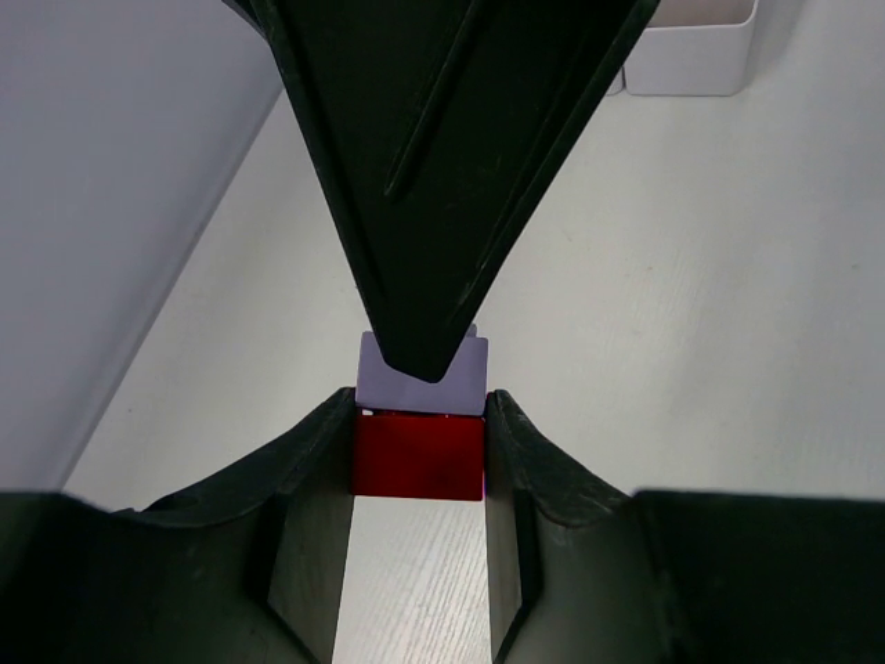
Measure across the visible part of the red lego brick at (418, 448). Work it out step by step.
Real size ≈ 1.9 cm
Edge pixels: (416, 496), (420, 415)
Size in the image = √((420 − 416)² + (496 − 415)²) = 81 px
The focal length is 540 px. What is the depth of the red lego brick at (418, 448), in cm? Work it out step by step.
Depth = focal length × real size ÷ size in the image = 540 × 1.9 ÷ 81 = 12.7 cm
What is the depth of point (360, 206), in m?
0.09
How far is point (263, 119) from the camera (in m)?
0.66
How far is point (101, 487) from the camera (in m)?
0.53
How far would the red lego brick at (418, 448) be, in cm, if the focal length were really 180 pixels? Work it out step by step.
Depth = focal length × real size ÷ size in the image = 180 × 1.9 ÷ 81 = 4.2 cm
